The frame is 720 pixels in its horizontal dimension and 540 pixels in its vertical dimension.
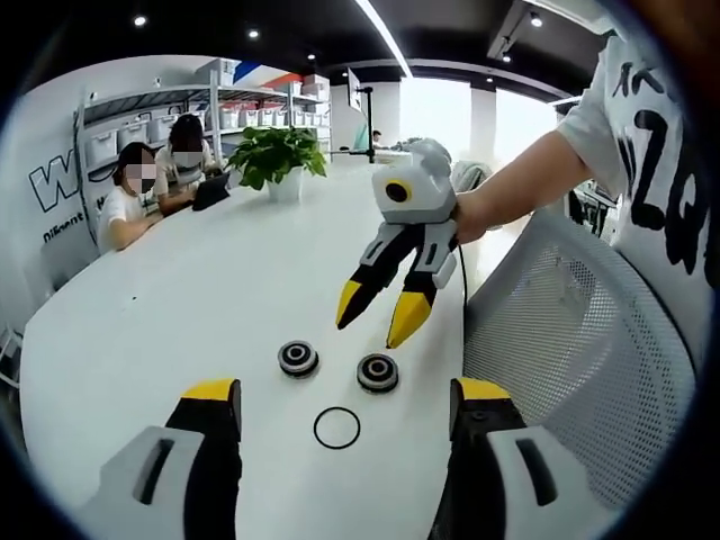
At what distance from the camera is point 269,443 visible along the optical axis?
170 millimetres

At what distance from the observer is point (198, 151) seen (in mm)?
967

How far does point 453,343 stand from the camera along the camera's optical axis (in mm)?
272

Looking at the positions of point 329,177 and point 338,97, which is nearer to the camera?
point 329,177

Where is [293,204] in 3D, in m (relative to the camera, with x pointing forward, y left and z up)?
(0.806, 0.223, 0.248)

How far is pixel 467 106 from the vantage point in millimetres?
3505

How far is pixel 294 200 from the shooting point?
0.838 m

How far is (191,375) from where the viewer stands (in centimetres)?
22.5

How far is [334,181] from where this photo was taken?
111.6cm

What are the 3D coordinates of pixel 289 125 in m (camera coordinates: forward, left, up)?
(2.873, 0.952, 2.142)

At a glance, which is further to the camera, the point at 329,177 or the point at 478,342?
the point at 329,177

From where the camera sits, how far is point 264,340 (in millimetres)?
283

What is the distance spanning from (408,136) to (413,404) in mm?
5122

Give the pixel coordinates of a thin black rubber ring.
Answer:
(338, 429)

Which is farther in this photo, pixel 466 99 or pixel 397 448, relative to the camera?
pixel 466 99

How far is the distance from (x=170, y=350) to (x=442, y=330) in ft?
1.268

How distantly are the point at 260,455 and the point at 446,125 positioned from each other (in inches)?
206.01

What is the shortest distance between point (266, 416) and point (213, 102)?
2715 mm
